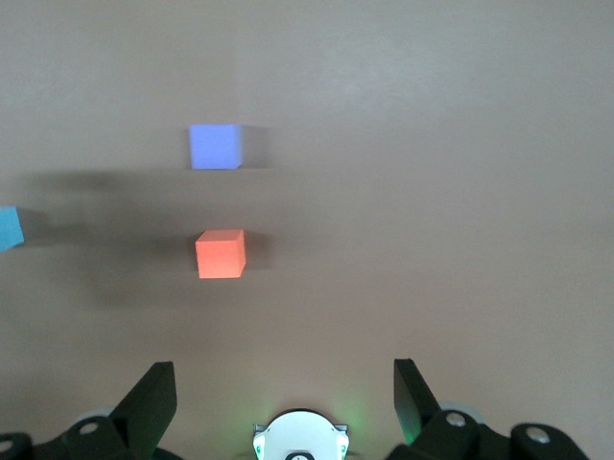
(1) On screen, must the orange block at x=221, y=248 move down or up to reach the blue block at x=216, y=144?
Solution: up
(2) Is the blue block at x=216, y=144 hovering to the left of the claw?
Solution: Yes.
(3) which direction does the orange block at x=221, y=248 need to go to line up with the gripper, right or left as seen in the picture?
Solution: right
